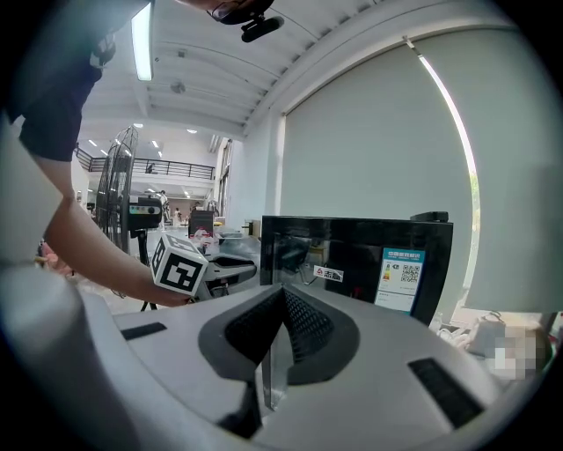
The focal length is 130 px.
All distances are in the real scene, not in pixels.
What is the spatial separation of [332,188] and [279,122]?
1.433 meters

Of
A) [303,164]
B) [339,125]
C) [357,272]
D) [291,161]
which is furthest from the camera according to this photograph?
[291,161]

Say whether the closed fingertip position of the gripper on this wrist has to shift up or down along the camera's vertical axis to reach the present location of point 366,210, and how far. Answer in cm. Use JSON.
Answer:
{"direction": "up", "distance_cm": 12.0}

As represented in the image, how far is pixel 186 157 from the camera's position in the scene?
19.988ft

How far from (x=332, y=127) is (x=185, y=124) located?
276.9 centimetres

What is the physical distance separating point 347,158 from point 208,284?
1224mm

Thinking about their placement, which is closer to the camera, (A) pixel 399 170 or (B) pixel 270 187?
(A) pixel 399 170

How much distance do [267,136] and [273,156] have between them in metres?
0.338

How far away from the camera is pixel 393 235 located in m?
0.183

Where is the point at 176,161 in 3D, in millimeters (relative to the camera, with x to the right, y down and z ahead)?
(-5947, -3159, 5806)

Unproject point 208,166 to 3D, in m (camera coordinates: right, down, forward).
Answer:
(-4.398, -3.050, 6.763)

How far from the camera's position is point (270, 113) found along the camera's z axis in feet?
5.657

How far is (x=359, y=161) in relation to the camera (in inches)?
36.67

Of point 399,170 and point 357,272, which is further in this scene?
point 399,170

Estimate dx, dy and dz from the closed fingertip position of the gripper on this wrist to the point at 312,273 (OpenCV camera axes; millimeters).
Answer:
(66, 61, 158)

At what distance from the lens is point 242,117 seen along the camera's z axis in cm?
229.4

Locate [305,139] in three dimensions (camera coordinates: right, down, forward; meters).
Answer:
(0.249, -0.940, 1.435)

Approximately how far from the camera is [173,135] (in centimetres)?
520.4

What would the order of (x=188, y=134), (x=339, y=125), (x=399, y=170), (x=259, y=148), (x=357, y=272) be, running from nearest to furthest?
1. (x=357, y=272)
2. (x=399, y=170)
3. (x=339, y=125)
4. (x=259, y=148)
5. (x=188, y=134)

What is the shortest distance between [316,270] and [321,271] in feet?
0.038

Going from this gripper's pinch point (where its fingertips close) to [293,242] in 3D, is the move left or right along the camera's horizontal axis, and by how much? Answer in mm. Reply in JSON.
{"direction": "right", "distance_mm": 26}

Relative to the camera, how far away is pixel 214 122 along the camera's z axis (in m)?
2.245

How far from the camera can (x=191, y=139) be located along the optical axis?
600.9 centimetres

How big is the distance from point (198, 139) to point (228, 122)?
588.7 cm

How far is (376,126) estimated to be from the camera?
782mm

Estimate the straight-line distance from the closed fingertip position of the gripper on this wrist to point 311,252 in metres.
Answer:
0.174
